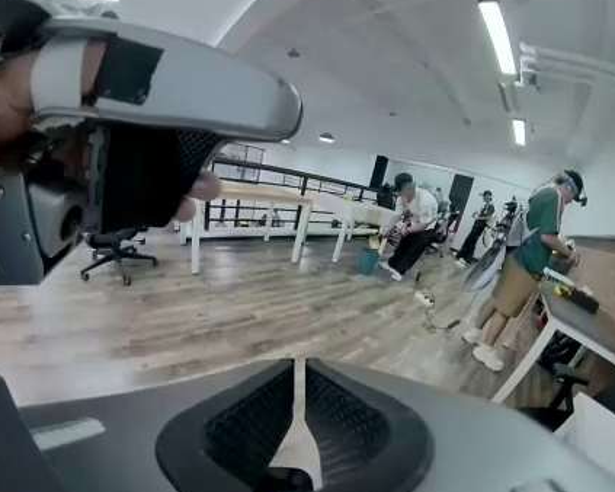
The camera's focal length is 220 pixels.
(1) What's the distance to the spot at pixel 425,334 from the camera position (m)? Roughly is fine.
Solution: 1.7 meters
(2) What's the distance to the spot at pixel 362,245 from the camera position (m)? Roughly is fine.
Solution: 3.8 meters
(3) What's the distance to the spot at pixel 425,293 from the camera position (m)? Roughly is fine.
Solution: 2.5 meters
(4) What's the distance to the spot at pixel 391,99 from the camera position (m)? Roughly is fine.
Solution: 4.8 meters
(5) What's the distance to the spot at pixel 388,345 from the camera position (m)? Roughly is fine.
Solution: 1.5 meters
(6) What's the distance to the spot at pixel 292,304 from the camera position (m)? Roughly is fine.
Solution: 1.7 meters
